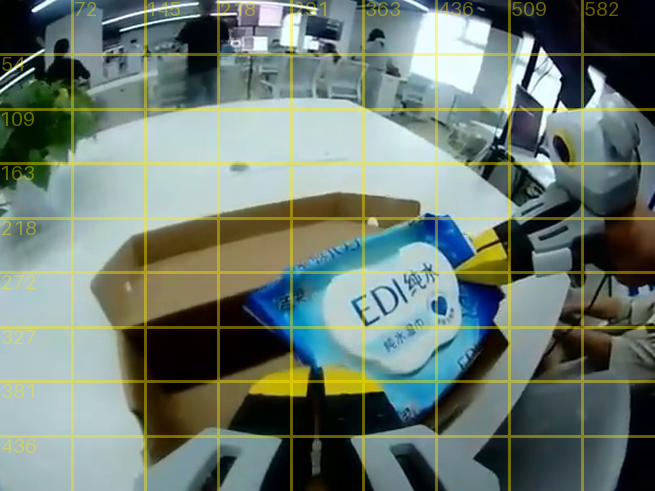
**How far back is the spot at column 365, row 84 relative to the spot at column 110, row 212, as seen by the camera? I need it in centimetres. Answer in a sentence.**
The spot at column 365, row 84 is 276.2 centimetres farther back.

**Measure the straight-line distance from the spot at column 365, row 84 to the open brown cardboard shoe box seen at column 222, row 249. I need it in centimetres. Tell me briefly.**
Around 367.3 centimetres, point to point.

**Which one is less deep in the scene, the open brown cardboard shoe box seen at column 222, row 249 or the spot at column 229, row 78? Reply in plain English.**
The open brown cardboard shoe box seen at column 222, row 249, it seems.

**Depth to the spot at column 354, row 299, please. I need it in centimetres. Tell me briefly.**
About 13.9 centimetres.

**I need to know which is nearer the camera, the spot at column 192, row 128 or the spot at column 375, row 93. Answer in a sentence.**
The spot at column 192, row 128 is closer to the camera.

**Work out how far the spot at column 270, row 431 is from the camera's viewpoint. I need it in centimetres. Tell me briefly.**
Somewhere near 6.0 centimetres.

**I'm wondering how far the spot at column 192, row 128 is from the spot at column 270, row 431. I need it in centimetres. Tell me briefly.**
approx 79.3 centimetres

